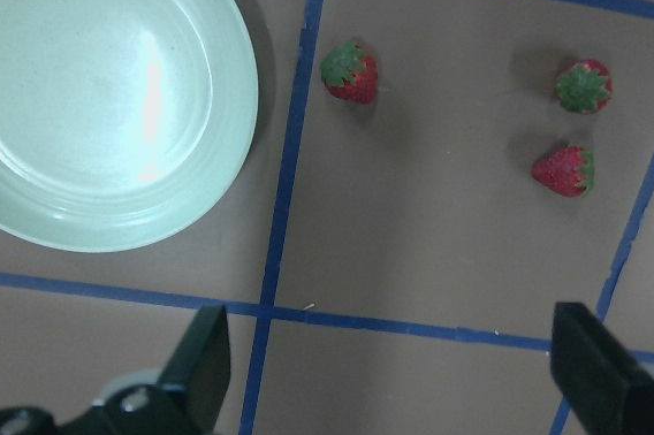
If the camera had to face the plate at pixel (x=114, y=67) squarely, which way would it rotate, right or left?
Left.
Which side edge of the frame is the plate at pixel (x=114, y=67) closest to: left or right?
Left.
